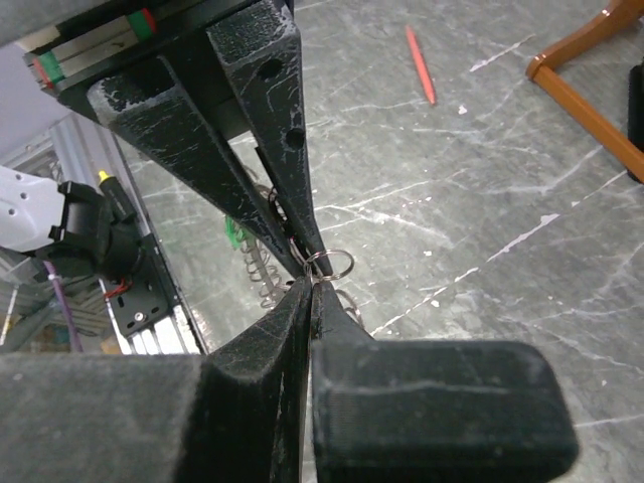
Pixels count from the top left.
In the comparison between the spot at [71, 245] and the spot at [594, 215], the closer to the camera is the spot at [71, 245].
Between the spot at [15, 54] and the spot at [471, 288], the one that lies farther from the camera is the spot at [15, 54].
The range from the camera to the spot at [621, 337] is 0.399 m.
The distance of the spot at [621, 337] from the spot at [384, 285] is about 0.246 m.
From the lens, the spot at [314, 135] is about 0.545 m away.
Along the camera's viewing axis, the spot at [384, 285] is 0.458 m out.
